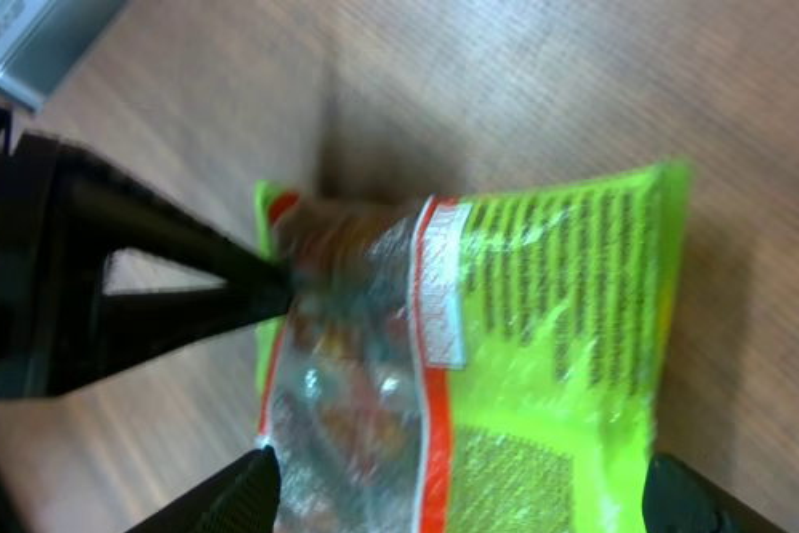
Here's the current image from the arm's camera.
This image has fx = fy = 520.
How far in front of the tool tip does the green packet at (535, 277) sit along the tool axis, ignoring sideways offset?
~2.1 inches
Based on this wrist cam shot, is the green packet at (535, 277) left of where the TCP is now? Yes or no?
no
